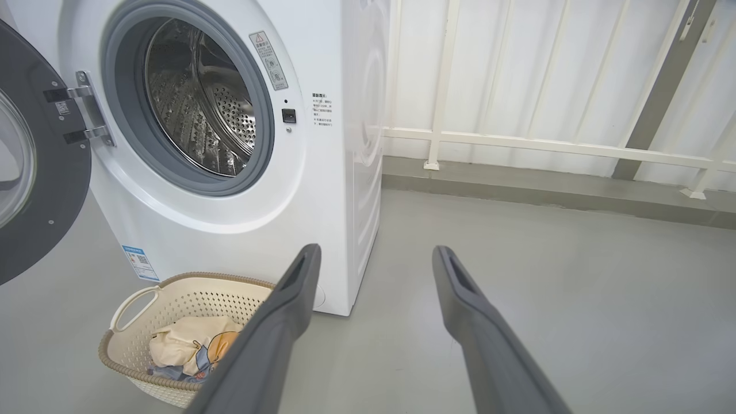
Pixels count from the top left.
Next: the basket at (190,299) or the white railing at (546,144), which is closer to the camera?
Answer:
basket
Next: the spot at (108,41) or the spot at (421,49), which is closer to the camera?
Answer:
spot at (108,41)
Next: the spot at (610,103) or the spot at (192,187), which is closer to the camera?
Answer:
spot at (192,187)
Next: the spot at (86,85) or the spot at (217,102), which is closer to the camera?
Answer:
spot at (86,85)
How far from the camera would you say the spot at (549,164) is, in m? Leave out the unit.
Answer:
1.258
Between the spot at (86,85) and the white railing at (546,144), what's the distance, in m? Leave out the unit.
Answer:
1.347
